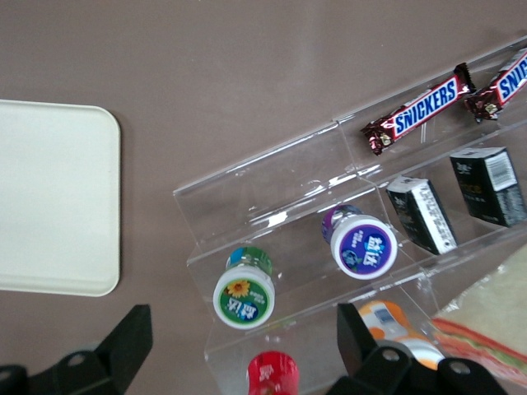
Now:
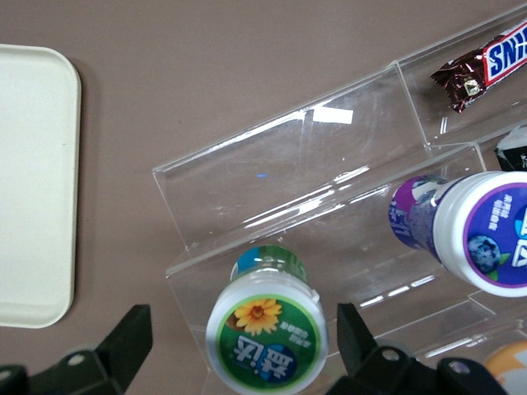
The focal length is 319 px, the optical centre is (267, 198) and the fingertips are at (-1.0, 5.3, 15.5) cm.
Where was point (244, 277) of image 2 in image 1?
[232, 269]
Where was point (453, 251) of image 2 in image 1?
[335, 257]
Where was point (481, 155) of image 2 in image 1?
[379, 192]
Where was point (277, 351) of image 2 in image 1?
[248, 305]
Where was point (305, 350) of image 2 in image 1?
[262, 305]
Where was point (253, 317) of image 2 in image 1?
[236, 289]
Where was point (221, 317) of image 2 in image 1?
[220, 289]
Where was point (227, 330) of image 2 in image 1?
[223, 295]
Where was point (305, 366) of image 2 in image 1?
[262, 313]
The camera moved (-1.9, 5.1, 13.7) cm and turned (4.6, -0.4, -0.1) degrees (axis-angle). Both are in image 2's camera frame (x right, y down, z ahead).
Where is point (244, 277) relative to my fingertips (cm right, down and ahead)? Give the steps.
Same point in image 1: (232, 269)
Lens distortion: small
With the camera's turn undone = (232, 269) rotated by (-4.6, 0.4, 0.1) degrees = (233, 296)
Shift in y = 296 - 277 = 19 px
Pixels from centre = 296 - 198 = 98 px
Depth = (focal length * move down - pixels from centre * move ahead) / shift = (319 * 5.1 - 98 * 13.7) / 19 = (1626.9 - 1342.6) / 19 = 284.3 / 19 = 15.0 cm
Right of the camera = (x - centre x) * depth / focal length = (244 - 267) * 15.0 / 319 = -1.1 cm
Down from the camera = (y - centre y) * depth / focal length = (277 - 198) * 15.0 / 319 = 3.7 cm
Offset = (right, down, depth) - fingertips = (-1.1, 3.7, 15.0) - (-1.0, 5.3, 15.5) = (-0.1, -1.6, -0.5) cm
Between the fingers? maybe
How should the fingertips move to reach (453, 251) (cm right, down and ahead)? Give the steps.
Same point in image 1: (335, 257)
Lens distortion: small
With the camera's turn undone = (335, 257) rotated by (-4.6, 0.4, 0.1) degrees = (338, 284)
Shift in x = 338 - 453 = -115 px
Pixels from centre = 338 - 267 = 71 px
Depth = (focal length * move right - pixels from centre * move ahead) / shift = (319 * (-1.9) - 71 * 13.7) / (-115) = (-606.1 - 972.7) / (-115) = -1578.8 / (-115) = 13.7 cm
Right of the camera = (x - centre x) * depth / focal length = (453 - 267) * 13.7 / 319 = 8.0 cm
Down from the camera = (y - centre y) * depth / focal length = (251 - 198) * 13.7 / 319 = 2.3 cm
Offset = (right, down, depth) - fingertips = (8.0, 2.3, 13.7) - (-1.0, 5.3, 15.5) = (9.0, -3.0, -1.8) cm
Between the fingers? no
